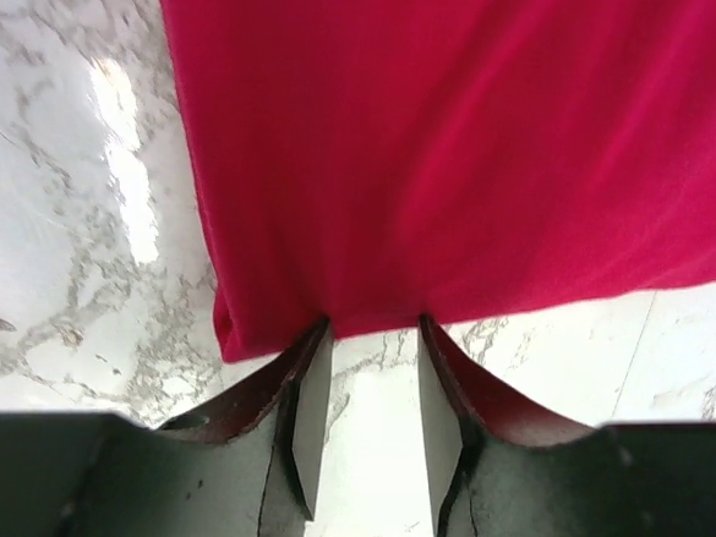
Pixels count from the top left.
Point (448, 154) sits 129 mm from the camera.
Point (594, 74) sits 127 mm from the camera.
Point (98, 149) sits 114 mm from the camera.
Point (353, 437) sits 180 mm from the camera.
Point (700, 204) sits 152 mm from the camera.
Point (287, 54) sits 110 mm from the camera.
